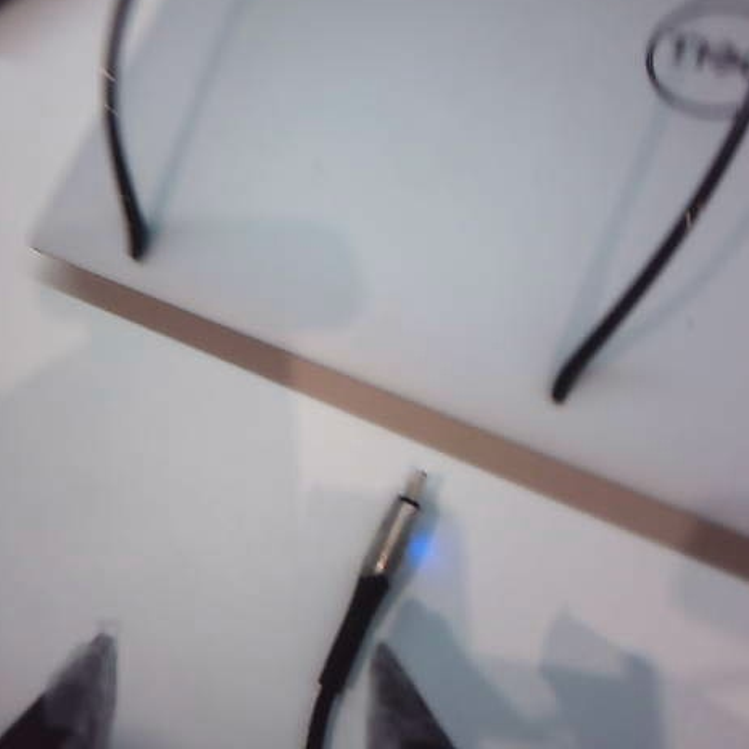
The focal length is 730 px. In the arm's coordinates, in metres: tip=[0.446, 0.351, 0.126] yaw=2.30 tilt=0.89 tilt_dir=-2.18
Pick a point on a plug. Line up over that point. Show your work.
Plug: at (393, 532)
Going straight down, the gripper lands at: (364, 625)
Error right in the image ≈ 0.007 m
Error up in the image ≈ 0.022 m
Image right, in the arm's axes = (cos(yaw), sin(yaw)) = (cos(2.30), sin(2.30)) = (-0.666, 0.746)
Image up, in the arm's axes = (-sin(yaw), cos(yaw)) = (-0.746, -0.666)
Move = error right × image right + error up × image up = 0.007 × (-0.666, 0.746) + 0.022 × (-0.746, -0.666) = (-0.021, -0.009) m
Target = tip + move = (0.446, 0.351) + (-0.021, -0.009) = (0.425, 0.342) m
Length of the move = √((-0.021)² + (-0.009)²) = 0.023 m
Lined up to begin with (within 0.02 m)? 0.023 ≥ 0.02, so no
